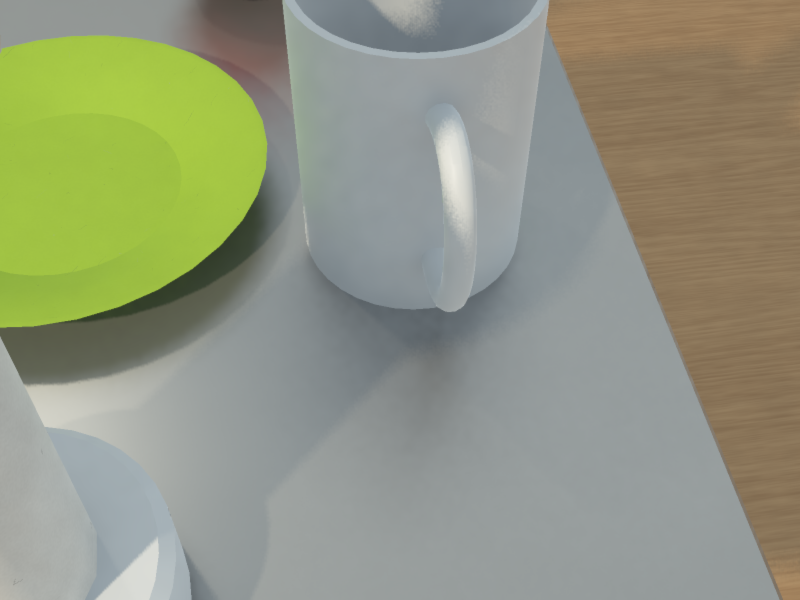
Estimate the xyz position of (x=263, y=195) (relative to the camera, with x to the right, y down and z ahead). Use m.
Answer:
(-0.056, -0.043, 0.413)

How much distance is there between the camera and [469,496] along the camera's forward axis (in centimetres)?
32.4

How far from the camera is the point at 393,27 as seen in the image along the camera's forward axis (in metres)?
0.38

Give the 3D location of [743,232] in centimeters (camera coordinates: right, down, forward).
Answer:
(44.7, -8.8, 130.8)

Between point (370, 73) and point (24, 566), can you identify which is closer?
point (24, 566)

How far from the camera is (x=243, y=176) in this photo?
0.40 m

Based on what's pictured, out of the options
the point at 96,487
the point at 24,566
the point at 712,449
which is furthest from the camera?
the point at 712,449

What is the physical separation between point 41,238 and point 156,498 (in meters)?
0.15

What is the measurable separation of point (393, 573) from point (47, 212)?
20.5cm

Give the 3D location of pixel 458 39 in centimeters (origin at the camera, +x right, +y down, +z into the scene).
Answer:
(2.2, -9.7, 37.5)

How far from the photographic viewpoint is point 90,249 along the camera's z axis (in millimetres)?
388

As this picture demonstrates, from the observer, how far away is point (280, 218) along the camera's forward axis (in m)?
0.41

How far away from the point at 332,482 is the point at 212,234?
108 mm

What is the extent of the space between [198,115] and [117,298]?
0.11m

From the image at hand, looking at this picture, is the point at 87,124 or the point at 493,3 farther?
the point at 87,124

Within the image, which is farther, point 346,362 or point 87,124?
point 87,124

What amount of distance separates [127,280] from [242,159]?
7.3 cm

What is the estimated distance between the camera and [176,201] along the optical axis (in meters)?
0.41

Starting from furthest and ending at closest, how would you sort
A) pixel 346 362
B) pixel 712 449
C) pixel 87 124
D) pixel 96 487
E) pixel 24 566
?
pixel 87 124
pixel 346 362
pixel 712 449
pixel 96 487
pixel 24 566

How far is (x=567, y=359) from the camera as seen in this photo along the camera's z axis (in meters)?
0.36

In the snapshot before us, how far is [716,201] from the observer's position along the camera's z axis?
52.93 inches

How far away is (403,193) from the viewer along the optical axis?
32.9 centimetres

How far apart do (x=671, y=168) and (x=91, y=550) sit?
1.23m
